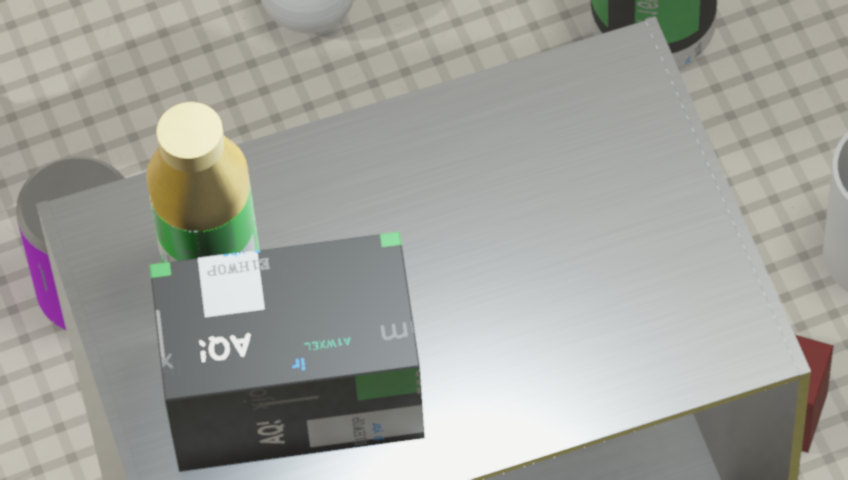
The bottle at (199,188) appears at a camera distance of 1.8 meters.
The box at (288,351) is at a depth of 1.8 meters.
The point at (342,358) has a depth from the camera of 1.8 meters.
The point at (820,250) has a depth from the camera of 2.5 meters.
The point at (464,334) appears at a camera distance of 1.9 meters.
